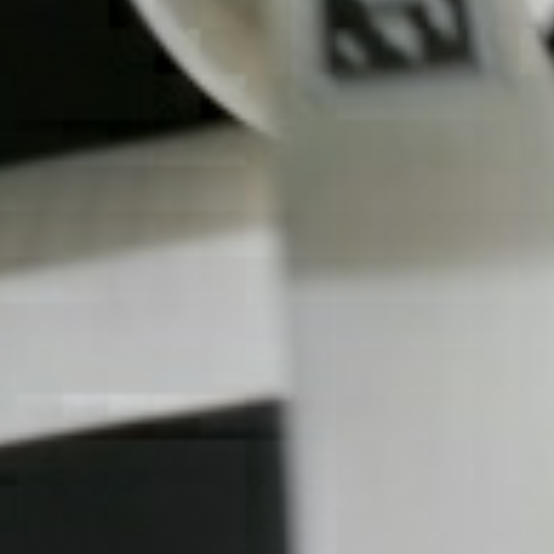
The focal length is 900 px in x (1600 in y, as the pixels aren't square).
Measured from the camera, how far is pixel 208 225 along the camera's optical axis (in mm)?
169

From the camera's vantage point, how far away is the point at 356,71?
116 millimetres

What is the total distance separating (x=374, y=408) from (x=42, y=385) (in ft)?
0.290

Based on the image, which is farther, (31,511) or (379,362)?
(31,511)

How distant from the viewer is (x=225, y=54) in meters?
0.164

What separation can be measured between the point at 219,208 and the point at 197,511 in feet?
0.198

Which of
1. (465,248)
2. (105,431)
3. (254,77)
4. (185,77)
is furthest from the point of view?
(105,431)

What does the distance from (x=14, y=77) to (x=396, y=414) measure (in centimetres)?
11.2

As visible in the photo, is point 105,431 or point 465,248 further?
point 105,431

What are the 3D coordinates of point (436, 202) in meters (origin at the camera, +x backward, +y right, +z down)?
(-0.106, 0.019, -0.005)

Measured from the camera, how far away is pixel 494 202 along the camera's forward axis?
10.6 centimetres

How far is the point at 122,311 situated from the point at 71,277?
0.010 metres

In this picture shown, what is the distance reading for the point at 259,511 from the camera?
0.219 m

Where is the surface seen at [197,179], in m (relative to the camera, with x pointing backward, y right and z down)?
(-0.180, -0.016, -0.011)

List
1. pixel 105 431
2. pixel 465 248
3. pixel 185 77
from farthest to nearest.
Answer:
pixel 105 431 → pixel 185 77 → pixel 465 248

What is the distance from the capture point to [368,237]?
104 millimetres

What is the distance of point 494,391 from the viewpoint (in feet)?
0.345

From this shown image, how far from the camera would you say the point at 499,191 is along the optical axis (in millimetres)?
106

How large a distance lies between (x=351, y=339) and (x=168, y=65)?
9.5 centimetres

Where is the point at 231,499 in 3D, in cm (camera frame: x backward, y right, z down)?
(-21.8, -1.1, 3.0)

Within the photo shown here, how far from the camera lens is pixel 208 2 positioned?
17.0cm

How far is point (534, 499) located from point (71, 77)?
0.115 meters

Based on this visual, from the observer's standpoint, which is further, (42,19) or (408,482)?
(42,19)
